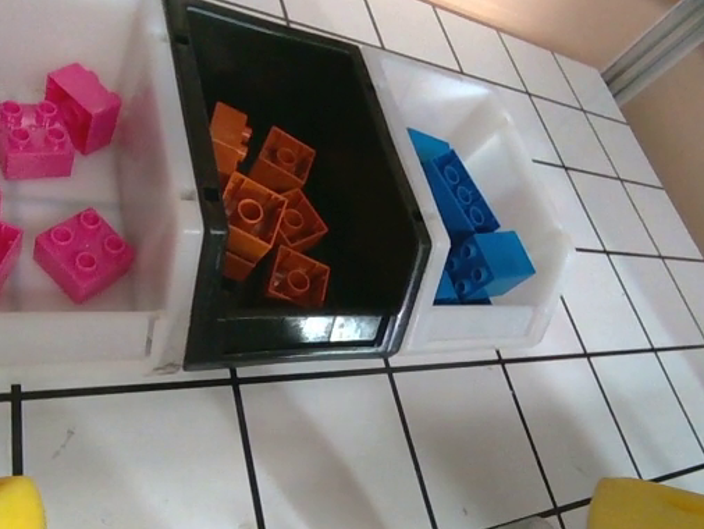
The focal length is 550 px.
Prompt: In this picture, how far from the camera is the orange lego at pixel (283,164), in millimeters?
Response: About 336 millimeters.

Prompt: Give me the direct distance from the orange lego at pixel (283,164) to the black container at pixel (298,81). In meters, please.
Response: Roughly 0.050 meters in a straight line.

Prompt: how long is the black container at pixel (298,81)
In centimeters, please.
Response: About 18.2 centimeters, I think.

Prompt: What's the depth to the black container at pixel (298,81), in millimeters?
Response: 329 millimeters from the camera.

